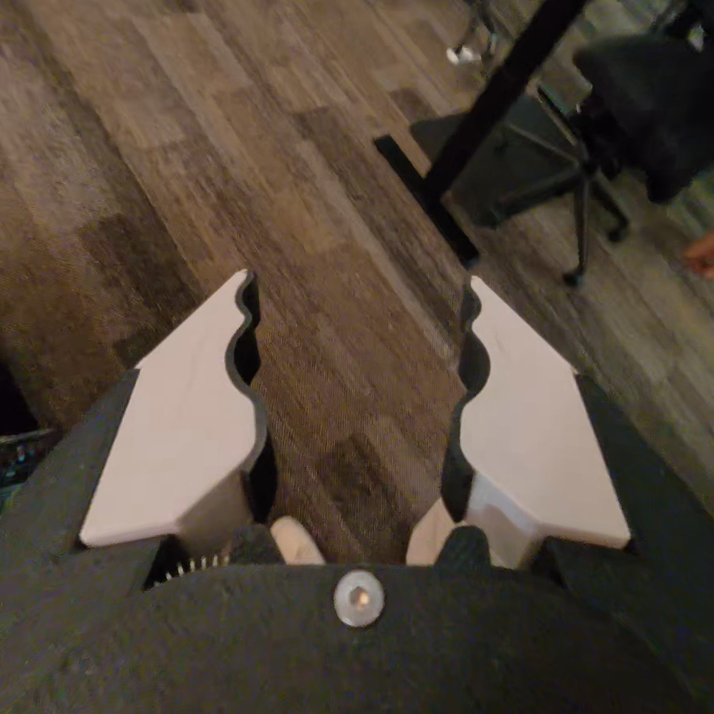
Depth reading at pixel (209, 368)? About 93 mm
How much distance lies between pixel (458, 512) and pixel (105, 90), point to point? About 1573 mm
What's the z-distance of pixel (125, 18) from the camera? About 1265 mm
